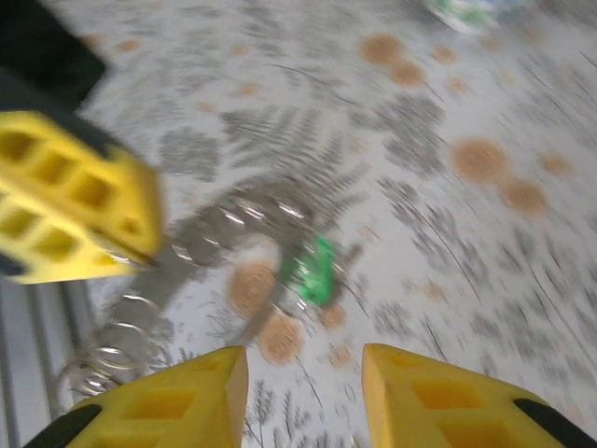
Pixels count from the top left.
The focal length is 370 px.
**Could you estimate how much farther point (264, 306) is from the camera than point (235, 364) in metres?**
0.17m

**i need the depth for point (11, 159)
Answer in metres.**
0.10m

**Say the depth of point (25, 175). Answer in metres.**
0.10m

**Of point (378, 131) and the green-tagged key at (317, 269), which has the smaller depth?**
the green-tagged key at (317, 269)

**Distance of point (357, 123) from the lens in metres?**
0.31m

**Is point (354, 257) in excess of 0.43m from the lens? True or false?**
false

